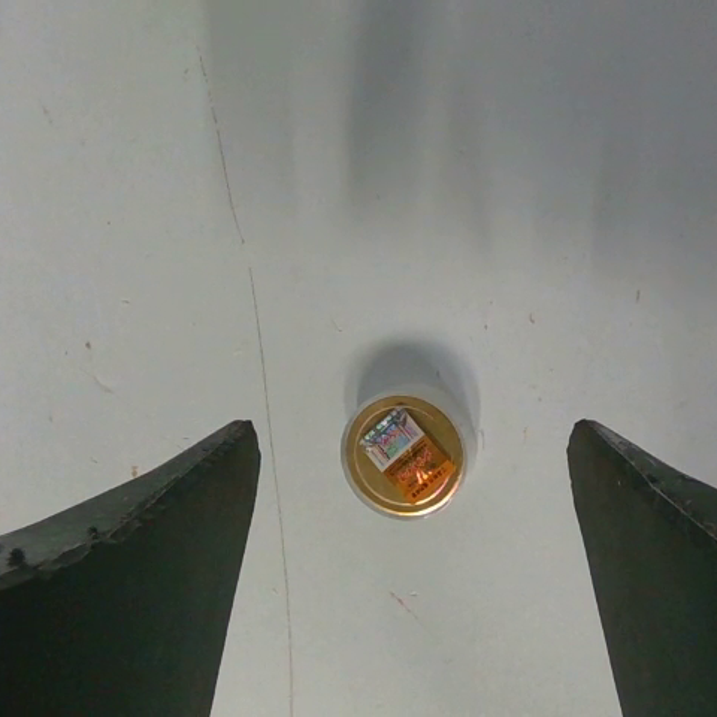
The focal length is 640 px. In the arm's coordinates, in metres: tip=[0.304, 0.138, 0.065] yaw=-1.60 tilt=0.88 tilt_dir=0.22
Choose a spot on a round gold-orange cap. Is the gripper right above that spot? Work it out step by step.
Round gold-orange cap: pixel (405, 456)
Where the gripper would land: (462, 410)
Error right in the picture ≈ -0.015 m
Error up in the picture ≈ -0.012 m
Picture right, in the arm's axes = (cos(yaw), sin(yaw)) = (cos(-1.60), sin(-1.60)) = (-0.029, -1.000)
Picture up, in the arm's axes = (-sin(yaw), cos(yaw)) = (1.000, -0.029)
Move = error right × picture right + error up × picture up = -0.015 × (-0.029, -1.000) + (-0.012) × (1.000, -0.029) = (-0.012, 0.015) m
New position = tip + move = (0.304, 0.138) + (-0.012, 0.015) = (0.292, 0.153) m
Distance to move = √((-0.012)² + 0.015²) = 0.019 m
Lined up (within 0.02 m)? 0.019 < 0.02, so yes
